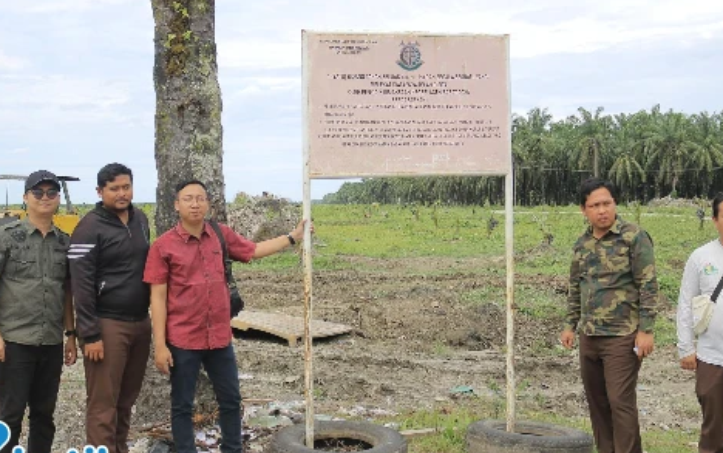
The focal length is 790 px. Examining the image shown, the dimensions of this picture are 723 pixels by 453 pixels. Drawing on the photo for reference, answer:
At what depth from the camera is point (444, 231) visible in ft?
94.3

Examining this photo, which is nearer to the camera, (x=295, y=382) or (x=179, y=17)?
(x=179, y=17)

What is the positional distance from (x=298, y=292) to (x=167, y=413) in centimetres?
881

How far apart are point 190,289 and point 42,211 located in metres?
0.92

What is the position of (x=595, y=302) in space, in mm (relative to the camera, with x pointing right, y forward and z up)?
(1376, 4600, -445)

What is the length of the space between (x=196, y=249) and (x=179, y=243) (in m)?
0.10

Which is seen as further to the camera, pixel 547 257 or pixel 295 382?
pixel 547 257

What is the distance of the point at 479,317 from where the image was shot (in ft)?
36.9

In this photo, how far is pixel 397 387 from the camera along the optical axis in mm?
7915

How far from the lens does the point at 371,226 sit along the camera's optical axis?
33718 mm

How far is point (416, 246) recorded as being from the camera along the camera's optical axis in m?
23.2

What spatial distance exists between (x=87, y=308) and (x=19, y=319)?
379 mm

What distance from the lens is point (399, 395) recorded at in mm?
7622

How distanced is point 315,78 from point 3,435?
2794 mm

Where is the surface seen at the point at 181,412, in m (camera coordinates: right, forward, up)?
(-1.04, 4.55, -1.07)

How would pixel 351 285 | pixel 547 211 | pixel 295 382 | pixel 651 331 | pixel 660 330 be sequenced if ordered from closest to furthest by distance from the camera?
pixel 651 331
pixel 295 382
pixel 660 330
pixel 351 285
pixel 547 211

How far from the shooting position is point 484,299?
12961 millimetres

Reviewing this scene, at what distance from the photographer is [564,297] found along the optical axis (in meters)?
13.0

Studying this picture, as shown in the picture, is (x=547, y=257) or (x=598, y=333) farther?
(x=547, y=257)

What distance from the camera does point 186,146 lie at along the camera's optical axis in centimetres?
552

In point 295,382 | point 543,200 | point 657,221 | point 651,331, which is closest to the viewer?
point 651,331

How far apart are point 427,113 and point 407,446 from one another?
2.14m

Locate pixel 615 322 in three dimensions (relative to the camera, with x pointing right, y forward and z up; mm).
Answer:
(1470, 4523, -554)
